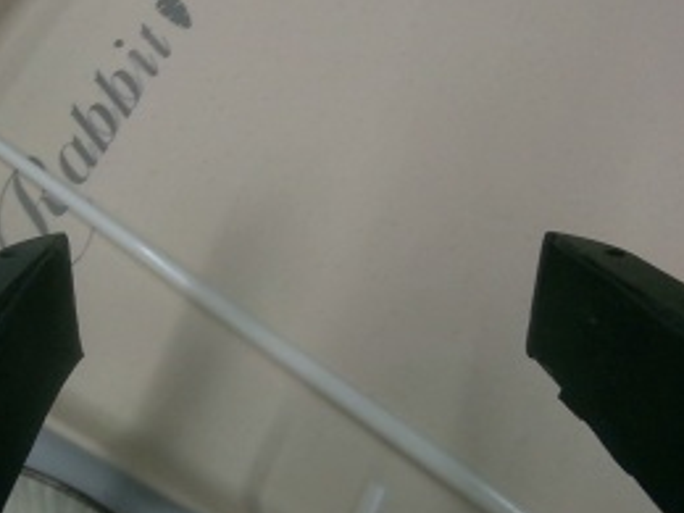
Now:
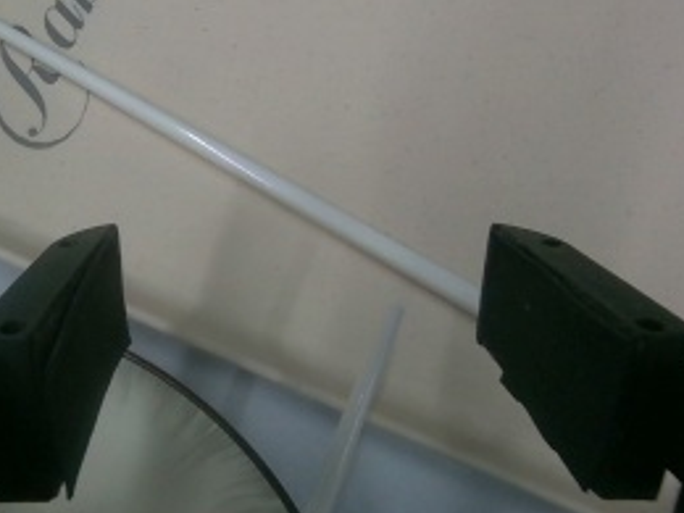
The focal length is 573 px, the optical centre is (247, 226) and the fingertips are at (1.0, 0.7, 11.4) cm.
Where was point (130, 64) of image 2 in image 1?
[136, 205]
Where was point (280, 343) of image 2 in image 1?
[259, 504]
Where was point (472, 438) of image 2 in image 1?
out of view
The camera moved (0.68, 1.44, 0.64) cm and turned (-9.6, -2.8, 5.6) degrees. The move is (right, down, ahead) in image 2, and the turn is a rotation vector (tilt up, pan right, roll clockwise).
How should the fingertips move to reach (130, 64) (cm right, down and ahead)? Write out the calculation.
Same point in image 1: (136, 205)
Lens distortion: small
With the camera's turn undone = (136, 205) rotated by (9.6, 2.8, -5.6) degrees = (157, 118)
Disparity in y = 118 - 64 = 54 px
Pixels from centre = 118 - 226 = -108 px
Depth = (focal length × move down - pixels from centre × move ahead) / disparity = (573 × 1.44 - (-108) × 0.64) / 54 = (825.12 - (-69.12)) / 54 = 894.24 / 54 = 16.6 cm
Right of the camera = (x - centre x) × depth / focal length = (130 - 247) × 16.6 / 573 = -3.4 cm
Down from the camera = (y - centre y) × depth / focal length = (64 - 226) × 16.6 / 573 = -4.7 cm
From the fingertips = (right, down, depth) - fingertips = (-3.4, -4.7, 16.6) - (1.0, 0.7, 11.4) = (-4.4, -5.4, 5.2) cm
Would closing now pinch that exact spot? no
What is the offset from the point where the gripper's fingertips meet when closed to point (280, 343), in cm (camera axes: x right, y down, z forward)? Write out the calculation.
Same point in image 1: (259, 504)
Lens distortion: small
With the camera's turn undone = (259, 504) rotated by (9.6, 2.8, -5.6) degrees = (306, 391)
Disparity in y = 391 - 343 = 48 px
Pixels from centre = 391 - 226 = 165 px
Depth = (focal length × move down - pixels from centre × move ahead) / disparity = (573 × 1.44 - 165 × 0.64) / 48 = (825.12 - 105.6) / 48 = 719.52 / 48 = 15.0 cm
Right of the camera = (x - centre x) × depth / focal length = (280 - 247) × 15.0 / 573 = 0.9 cm
Down from the camera = (y - centre y) × depth / focal length = (343 - 226) × 15.0 / 573 = 3.1 cm
From the fingertips = (right, down, depth) - fingertips = (0.9, 3.1, 15.0) - (1.0, 0.7, 11.4) = (-0.1, 2.4, 3.6) cm
Would closing now pinch that exact spot? no
